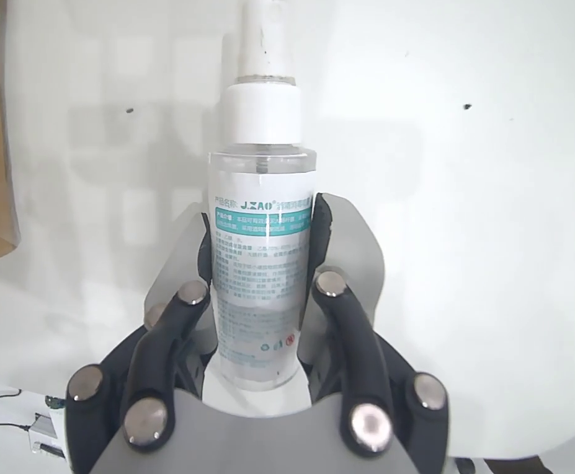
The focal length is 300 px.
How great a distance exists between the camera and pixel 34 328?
0.578 feet

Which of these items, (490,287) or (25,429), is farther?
(25,429)

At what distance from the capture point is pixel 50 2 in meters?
0.115

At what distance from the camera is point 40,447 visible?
1.015 meters

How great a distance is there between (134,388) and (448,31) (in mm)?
164

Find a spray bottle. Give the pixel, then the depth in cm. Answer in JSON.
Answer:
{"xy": [258, 196], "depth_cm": 9.1}

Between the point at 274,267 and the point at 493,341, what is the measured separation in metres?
0.144

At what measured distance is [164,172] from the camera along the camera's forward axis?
0.141 metres

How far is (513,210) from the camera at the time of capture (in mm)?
144

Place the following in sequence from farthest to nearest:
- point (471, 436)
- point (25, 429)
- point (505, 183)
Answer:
point (25, 429) > point (471, 436) > point (505, 183)

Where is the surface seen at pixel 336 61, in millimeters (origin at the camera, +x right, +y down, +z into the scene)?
(20, -75, 123)

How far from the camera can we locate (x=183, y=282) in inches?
3.51

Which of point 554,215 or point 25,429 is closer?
point 554,215

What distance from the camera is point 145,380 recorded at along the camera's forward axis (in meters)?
0.063

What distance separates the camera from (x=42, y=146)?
13.8cm

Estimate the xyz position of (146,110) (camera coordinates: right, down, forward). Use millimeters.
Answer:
(-67, -59, 131)

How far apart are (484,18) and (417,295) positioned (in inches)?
5.09

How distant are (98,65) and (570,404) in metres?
0.323
